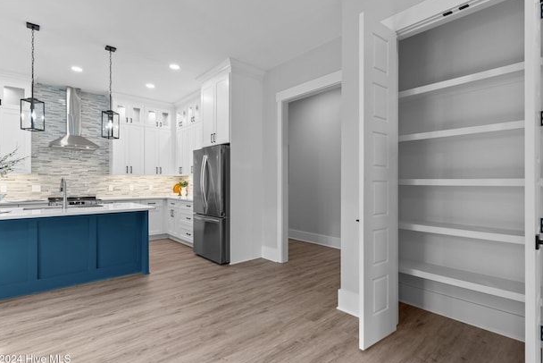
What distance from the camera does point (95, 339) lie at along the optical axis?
2239mm

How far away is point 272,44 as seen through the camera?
3777 millimetres

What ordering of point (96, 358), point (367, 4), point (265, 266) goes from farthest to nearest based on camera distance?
point (265, 266), point (367, 4), point (96, 358)

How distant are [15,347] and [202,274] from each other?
1.97 metres

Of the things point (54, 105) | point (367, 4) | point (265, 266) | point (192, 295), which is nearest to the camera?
point (367, 4)

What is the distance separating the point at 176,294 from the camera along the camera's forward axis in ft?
10.4

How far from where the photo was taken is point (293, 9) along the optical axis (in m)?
3.02

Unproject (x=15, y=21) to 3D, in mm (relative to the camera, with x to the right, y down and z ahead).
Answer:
(-2842, -1780, 3238)

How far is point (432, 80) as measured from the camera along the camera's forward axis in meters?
2.67

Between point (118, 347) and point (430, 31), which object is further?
point (430, 31)

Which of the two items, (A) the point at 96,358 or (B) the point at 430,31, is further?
(B) the point at 430,31

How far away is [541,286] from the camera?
1.72 metres

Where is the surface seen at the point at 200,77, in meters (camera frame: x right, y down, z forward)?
(-1.21, -1.78, 4.94)

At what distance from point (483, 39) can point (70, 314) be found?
440 centimetres

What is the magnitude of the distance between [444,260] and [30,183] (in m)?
6.53

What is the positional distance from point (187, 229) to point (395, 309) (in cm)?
411

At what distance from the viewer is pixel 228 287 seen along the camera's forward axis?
3366 millimetres

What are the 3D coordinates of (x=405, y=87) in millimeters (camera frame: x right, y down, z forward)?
(1345, -947, 2870)

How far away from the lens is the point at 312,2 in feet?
9.48

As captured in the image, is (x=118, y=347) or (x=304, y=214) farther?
(x=304, y=214)

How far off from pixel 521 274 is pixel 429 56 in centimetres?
201

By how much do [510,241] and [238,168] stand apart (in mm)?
3364

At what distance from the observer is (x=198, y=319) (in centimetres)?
257
